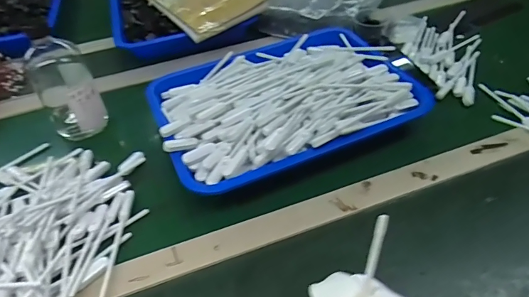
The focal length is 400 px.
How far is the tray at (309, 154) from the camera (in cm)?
59.0
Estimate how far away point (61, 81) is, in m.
0.53
